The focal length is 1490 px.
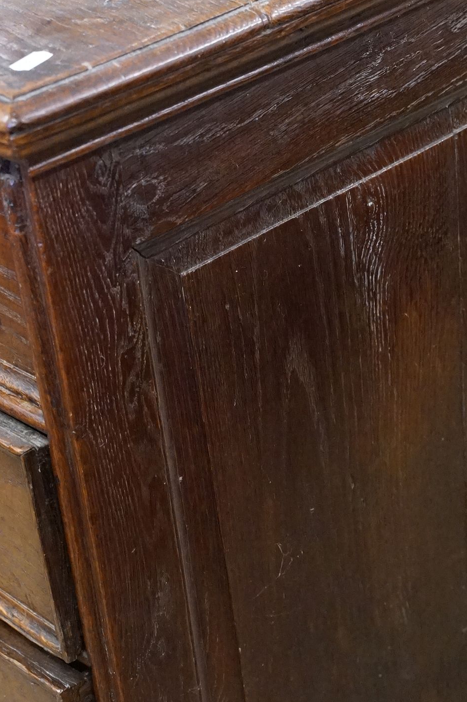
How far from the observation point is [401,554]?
100 centimetres

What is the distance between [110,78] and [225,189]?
0.11m

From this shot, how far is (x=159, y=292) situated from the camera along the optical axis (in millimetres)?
782

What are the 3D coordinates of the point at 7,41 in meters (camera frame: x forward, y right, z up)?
(0.74, -0.11, 0.15)

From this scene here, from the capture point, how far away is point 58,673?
34.9 inches

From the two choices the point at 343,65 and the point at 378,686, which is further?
the point at 378,686

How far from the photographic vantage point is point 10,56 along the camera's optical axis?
72 centimetres

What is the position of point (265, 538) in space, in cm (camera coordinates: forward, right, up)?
(90, 2, -11)

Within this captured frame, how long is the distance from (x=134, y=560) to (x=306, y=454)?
14 cm

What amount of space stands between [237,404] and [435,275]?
0.56 ft

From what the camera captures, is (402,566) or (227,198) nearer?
(227,198)

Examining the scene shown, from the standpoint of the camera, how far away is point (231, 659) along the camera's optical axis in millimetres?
907

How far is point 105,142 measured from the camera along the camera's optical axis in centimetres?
71

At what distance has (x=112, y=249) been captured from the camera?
0.75 meters

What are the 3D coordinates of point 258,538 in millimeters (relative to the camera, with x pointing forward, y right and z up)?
(896, 15, -113)

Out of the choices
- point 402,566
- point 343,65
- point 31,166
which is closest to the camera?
point 31,166

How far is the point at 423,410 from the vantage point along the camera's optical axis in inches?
38.0

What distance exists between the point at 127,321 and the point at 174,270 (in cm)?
4

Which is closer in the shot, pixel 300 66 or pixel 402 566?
pixel 300 66

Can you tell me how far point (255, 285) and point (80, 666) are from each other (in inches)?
10.0

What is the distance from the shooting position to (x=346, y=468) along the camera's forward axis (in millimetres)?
932

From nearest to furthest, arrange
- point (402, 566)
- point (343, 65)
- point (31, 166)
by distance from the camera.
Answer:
point (31, 166) → point (343, 65) → point (402, 566)

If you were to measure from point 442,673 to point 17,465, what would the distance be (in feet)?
1.35
